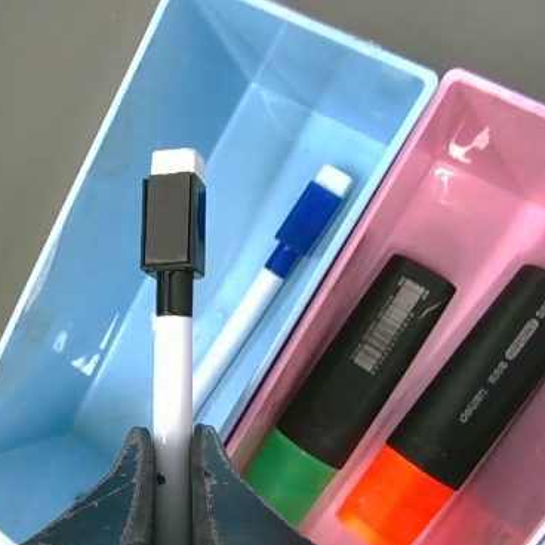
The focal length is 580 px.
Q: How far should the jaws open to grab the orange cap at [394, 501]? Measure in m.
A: 0.025 meters
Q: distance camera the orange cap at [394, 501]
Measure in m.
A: 0.194 meters
